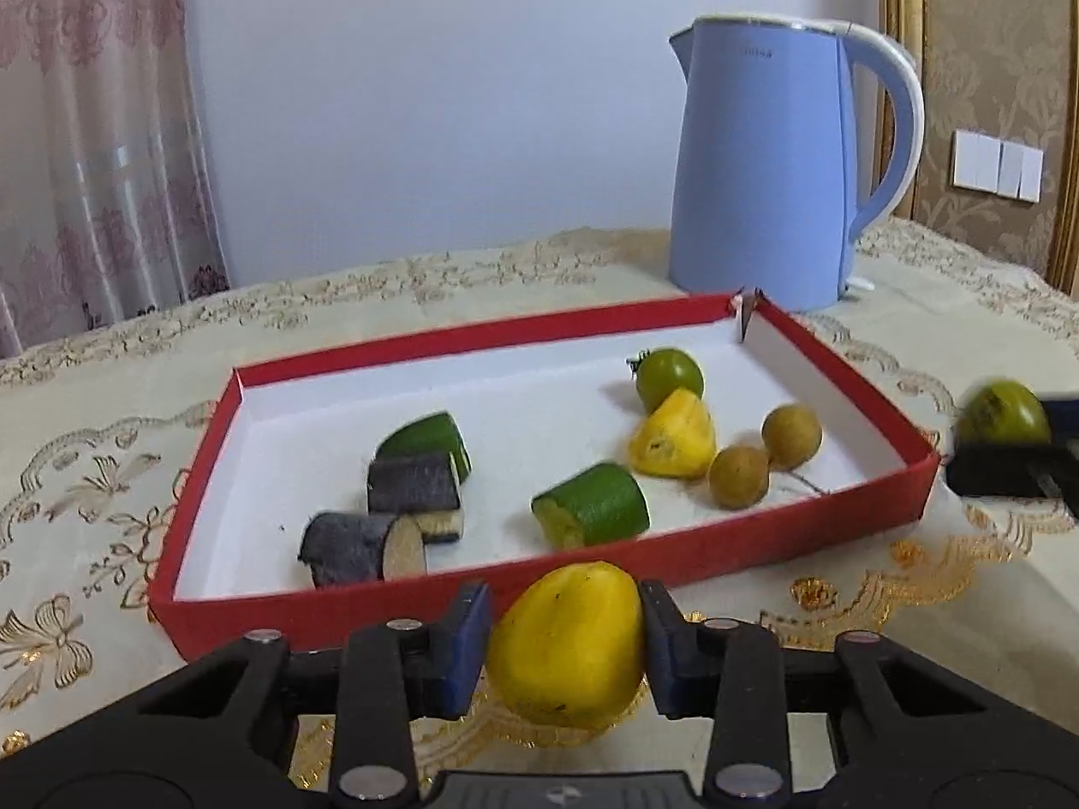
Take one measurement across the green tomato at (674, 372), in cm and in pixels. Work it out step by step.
Physical span ≈ 3.4 cm
Opposite edges: (635, 386), (697, 365)
Span in the image = sqrt((697 - 635)^2 + (386 - 365)^2) = 65 px
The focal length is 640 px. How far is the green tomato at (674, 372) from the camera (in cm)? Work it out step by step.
Depth = focal length * physical span / span in the image = 640 * 3.4 / 65 = 33.5 cm
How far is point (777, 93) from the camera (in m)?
0.40
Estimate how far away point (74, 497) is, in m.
0.28
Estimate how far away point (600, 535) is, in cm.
23.1
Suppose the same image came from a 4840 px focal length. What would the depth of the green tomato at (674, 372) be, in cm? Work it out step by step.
Depth = focal length * physical span / span in the image = 4840 * 3.4 / 65 = 253.2 cm
